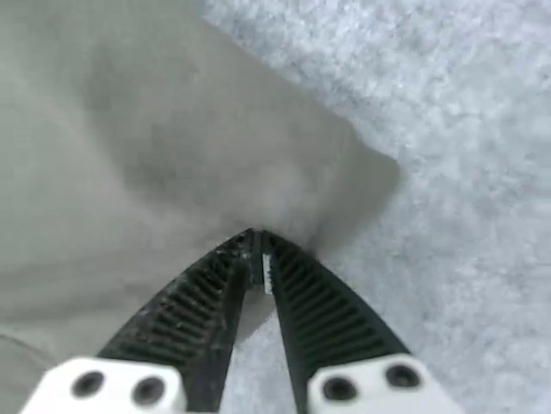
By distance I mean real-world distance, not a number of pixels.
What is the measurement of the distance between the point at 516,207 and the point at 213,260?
10.1 centimetres

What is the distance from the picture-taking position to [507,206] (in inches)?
5.13

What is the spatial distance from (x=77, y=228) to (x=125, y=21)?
6.8cm

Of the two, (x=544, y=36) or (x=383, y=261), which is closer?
(x=544, y=36)

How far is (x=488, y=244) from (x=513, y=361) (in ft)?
0.20

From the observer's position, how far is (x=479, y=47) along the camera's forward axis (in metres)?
0.11

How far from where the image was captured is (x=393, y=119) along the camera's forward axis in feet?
0.38

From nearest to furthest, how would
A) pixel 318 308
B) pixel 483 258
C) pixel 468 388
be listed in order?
pixel 318 308 → pixel 483 258 → pixel 468 388

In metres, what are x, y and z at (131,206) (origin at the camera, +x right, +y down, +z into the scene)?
(-0.046, 0.002, 0.128)

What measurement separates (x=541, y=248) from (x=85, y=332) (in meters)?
0.17

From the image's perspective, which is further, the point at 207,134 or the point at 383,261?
the point at 383,261

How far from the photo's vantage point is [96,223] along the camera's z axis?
0.13 m

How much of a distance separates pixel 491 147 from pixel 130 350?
0.380 ft

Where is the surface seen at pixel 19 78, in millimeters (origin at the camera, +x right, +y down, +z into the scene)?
(-71, -34, 110)

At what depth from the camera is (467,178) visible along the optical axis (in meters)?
0.13

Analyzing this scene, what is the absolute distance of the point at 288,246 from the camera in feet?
0.40

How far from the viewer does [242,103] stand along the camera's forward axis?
0.369 feet

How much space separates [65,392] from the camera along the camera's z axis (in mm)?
72

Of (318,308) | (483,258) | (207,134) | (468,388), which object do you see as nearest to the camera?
(318,308)

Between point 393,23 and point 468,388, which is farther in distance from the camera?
point 468,388

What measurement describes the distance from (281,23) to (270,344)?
11.7 centimetres

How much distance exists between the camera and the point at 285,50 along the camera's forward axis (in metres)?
0.11

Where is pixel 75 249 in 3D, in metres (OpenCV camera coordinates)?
(-0.067, 0.017, 0.135)
